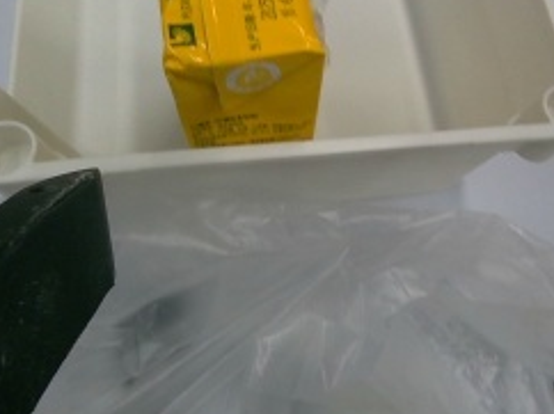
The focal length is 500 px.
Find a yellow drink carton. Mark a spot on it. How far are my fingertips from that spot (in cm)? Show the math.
Where the fingertips would meet: at (365, 197), depth ~ 11.2 cm
Yellow drink carton: at (243, 49), depth ~ 12.4 cm
Forward = object depth - fingertip depth = 12.4 - 11.2 = 1.2 cm
Right of the fingertips ~ -2.9 cm
Down from the fingertips ~ -3.6 cm
Total distance = sqrt(forward**2 + right**2 + down**2) = sqrt(1.2**2 + (-2.9)**2 + (-3.6)**2) = 4.8 cm
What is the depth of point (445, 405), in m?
0.192
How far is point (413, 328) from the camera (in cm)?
19.6
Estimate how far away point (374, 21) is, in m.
0.267
